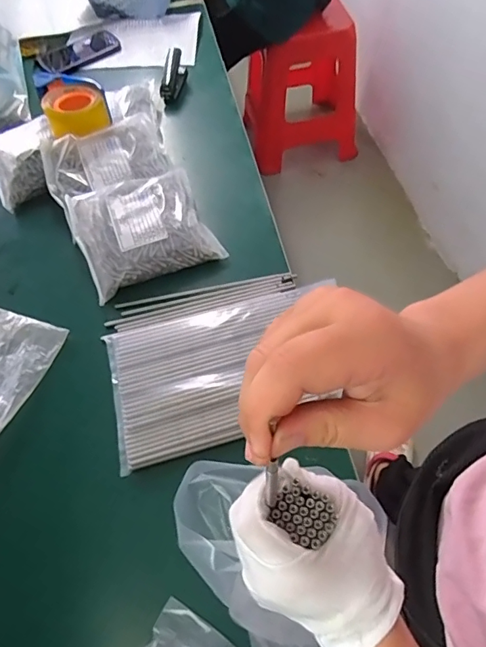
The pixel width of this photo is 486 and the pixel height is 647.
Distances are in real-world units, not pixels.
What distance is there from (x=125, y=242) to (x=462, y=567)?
1.778 feet

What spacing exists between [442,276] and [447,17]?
853mm

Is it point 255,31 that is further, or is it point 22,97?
point 255,31

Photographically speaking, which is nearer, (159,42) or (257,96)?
(159,42)

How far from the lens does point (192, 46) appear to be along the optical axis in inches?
37.79

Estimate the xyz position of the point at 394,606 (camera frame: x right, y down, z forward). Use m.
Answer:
(0.090, 0.168, 0.283)

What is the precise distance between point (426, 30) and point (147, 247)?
3.857ft

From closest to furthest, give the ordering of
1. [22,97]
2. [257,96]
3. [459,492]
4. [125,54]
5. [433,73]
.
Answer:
[459,492], [22,97], [125,54], [433,73], [257,96]

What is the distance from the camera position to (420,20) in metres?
1.315

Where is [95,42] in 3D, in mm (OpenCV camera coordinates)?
(-306, -584, 990)

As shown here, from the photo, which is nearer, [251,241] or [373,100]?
[251,241]

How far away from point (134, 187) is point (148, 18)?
1.757 feet

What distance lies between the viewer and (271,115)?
64.00 inches

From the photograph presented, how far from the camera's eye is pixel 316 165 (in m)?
1.758

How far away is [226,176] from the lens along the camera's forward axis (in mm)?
778

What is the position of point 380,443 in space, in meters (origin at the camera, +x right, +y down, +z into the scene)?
(0.057, 0.050, 0.197)

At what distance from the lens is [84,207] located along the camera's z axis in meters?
0.708

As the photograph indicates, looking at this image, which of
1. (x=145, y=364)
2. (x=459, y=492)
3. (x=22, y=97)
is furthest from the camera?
(x=22, y=97)

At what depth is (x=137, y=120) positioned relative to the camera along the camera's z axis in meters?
0.787

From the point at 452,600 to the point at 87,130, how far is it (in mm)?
788

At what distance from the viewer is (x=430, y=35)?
134.0 cm

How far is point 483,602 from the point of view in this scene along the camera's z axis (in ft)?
1.074

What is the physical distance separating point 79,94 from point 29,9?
0.436 meters
